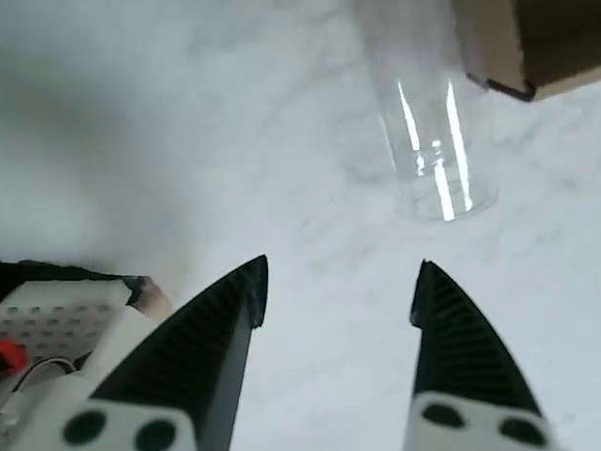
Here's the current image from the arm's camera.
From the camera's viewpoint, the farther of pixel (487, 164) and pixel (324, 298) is pixel (324, 298).
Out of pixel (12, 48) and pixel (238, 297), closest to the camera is pixel (238, 297).
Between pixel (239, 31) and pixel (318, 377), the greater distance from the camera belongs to pixel (318, 377).
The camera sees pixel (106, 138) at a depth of 21 cm.
